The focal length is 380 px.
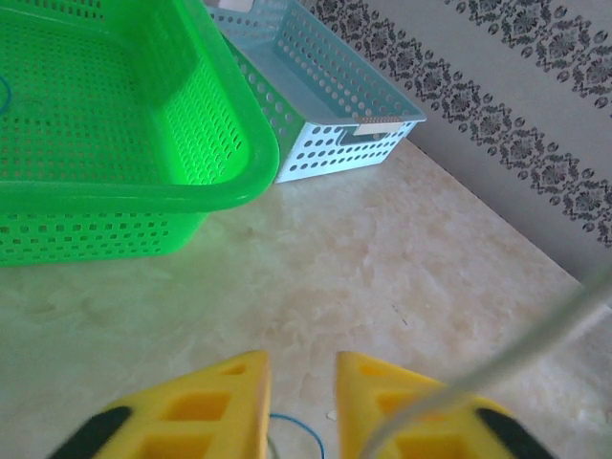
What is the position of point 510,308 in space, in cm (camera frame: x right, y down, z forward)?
(22.9, 8.2, 40.5)

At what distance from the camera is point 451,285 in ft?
1.27

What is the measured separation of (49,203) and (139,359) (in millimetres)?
107

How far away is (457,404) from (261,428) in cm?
3.9

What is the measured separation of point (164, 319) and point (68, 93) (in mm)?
232

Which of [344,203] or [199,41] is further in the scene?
[344,203]

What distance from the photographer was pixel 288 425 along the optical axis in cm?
22.4

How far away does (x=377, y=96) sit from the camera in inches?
18.80

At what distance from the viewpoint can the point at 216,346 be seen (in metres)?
0.24

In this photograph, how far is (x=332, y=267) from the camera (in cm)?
33.0

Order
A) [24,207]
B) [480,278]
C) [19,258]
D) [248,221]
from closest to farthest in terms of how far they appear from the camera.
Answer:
1. [24,207]
2. [19,258]
3. [248,221]
4. [480,278]

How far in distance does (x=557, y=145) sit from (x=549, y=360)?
13.12 inches

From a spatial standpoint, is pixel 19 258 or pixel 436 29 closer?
pixel 19 258

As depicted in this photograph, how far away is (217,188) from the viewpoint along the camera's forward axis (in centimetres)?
19.1

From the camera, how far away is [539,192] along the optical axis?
0.58 m

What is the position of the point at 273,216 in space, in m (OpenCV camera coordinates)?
(-0.024, -0.015, 0.342)

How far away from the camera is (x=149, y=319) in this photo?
23.1 centimetres

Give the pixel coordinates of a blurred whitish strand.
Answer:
(535,346)
